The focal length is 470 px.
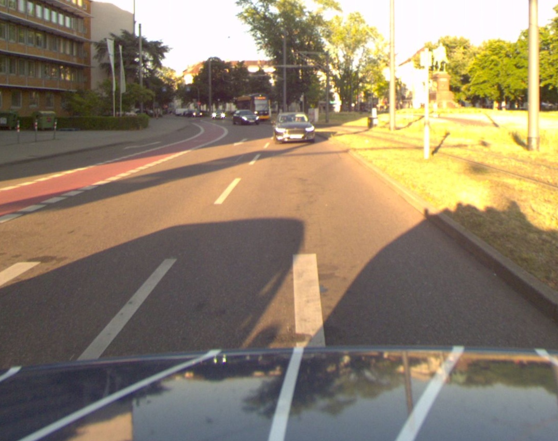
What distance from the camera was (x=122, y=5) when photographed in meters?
59.4

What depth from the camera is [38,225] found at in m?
7.63

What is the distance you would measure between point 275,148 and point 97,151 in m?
8.20

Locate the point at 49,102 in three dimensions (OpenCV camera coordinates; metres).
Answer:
(-25.29, -12.99, 51.90)

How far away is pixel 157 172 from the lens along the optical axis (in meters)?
13.5

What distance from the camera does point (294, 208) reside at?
8.04m

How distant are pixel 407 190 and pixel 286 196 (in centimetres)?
229

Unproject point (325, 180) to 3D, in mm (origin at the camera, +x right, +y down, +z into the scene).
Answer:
(1102, -922, 10878)

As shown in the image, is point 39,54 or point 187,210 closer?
point 187,210

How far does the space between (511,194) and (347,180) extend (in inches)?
140

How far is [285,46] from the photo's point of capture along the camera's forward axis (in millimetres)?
65992

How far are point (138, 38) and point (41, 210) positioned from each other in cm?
5386

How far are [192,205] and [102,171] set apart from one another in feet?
21.8

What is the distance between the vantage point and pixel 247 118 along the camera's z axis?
4567 centimetres

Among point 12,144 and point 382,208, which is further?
point 12,144

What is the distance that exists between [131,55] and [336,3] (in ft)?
103

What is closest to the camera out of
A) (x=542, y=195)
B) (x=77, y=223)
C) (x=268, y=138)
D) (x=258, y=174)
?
(x=77, y=223)

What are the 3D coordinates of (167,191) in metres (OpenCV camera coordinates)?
(-2.31, -0.65, 10.23)

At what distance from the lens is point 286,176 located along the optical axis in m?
11.8

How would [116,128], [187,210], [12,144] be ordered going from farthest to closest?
[116,128], [12,144], [187,210]

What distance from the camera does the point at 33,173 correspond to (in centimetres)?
1454

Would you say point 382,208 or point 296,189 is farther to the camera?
point 296,189

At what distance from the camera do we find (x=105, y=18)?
194 ft
